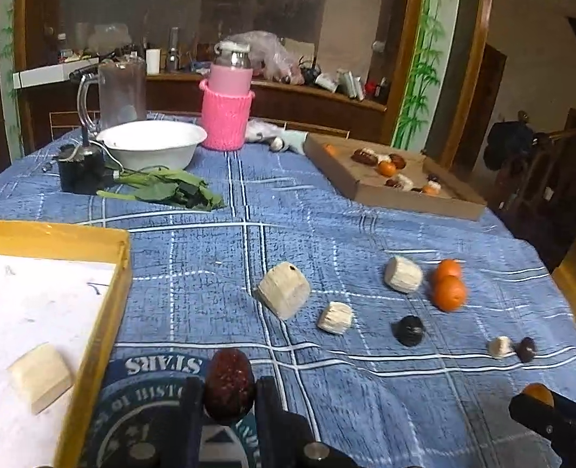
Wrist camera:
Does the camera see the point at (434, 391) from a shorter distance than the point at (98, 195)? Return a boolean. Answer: True
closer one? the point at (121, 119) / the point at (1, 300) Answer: The point at (1, 300).
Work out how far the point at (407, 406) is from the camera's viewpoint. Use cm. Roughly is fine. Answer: 20 centimetres.
